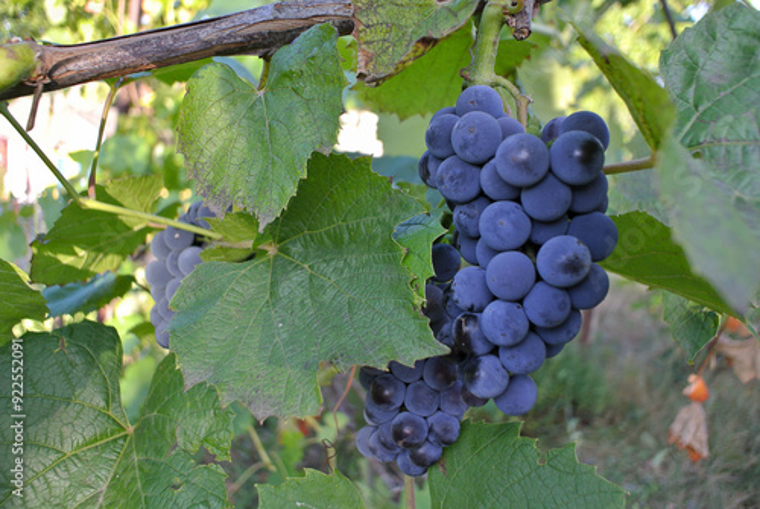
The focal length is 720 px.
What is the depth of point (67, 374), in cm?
31.1
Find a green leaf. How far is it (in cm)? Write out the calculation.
Position in the image: (304, 297)
Edges: (189, 382), (411, 199)
Apparent span = √((411 − 189)² + (382 − 199)²) = 288 px
Real span ≈ 10.2 cm
Depth = focal length × real span ÷ apparent span = 720 × 10.2 ÷ 288 = 25.5 cm
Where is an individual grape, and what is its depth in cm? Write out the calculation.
Position in the image: (563, 262)
Edges: (535, 266), (590, 256)
Apparent span = √((590 − 535)² + (266 − 256)²) = 56 px
Real span ≈ 1.7 cm
Depth = focal length × real span ÷ apparent span = 720 × 1.7 ÷ 56 = 21.9 cm
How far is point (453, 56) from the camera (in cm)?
33.2
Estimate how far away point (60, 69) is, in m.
0.240
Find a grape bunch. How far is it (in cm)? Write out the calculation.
Position in the image: (502, 274)
Edges: (417, 474), (557, 119)
Apparent span = √((557 − 417)² + (474 − 119)²) = 382 px
Real span ≈ 12.5 cm
Depth = focal length × real span ÷ apparent span = 720 × 12.5 ÷ 382 = 23.6 cm
